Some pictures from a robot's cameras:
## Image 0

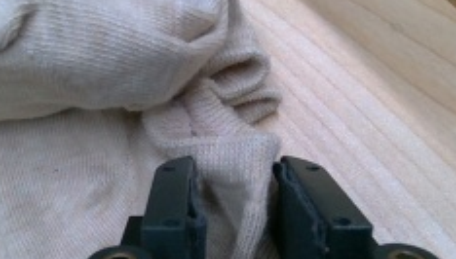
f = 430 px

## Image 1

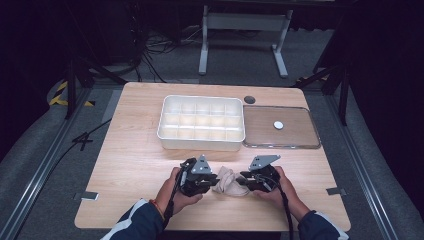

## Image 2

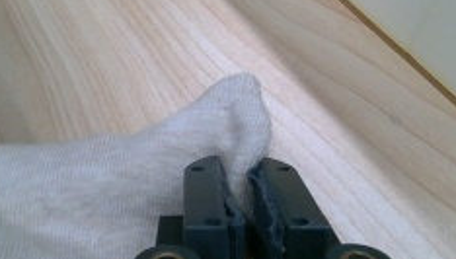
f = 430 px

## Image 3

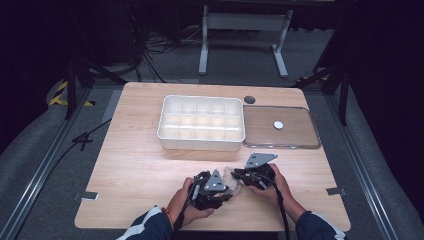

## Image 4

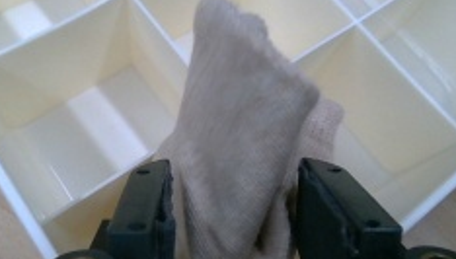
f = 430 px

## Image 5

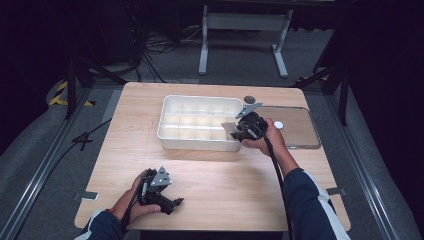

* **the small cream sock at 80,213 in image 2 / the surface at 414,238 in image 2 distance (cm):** 9.5
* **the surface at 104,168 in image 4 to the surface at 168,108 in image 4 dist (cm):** 3.9
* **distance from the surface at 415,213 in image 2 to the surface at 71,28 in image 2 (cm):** 14.3
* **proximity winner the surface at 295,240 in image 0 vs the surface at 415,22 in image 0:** surface at 295,240 in image 0
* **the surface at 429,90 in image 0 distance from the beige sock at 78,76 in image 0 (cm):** 10.4
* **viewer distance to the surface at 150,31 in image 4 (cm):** 15.9
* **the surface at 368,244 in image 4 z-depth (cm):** 6.8
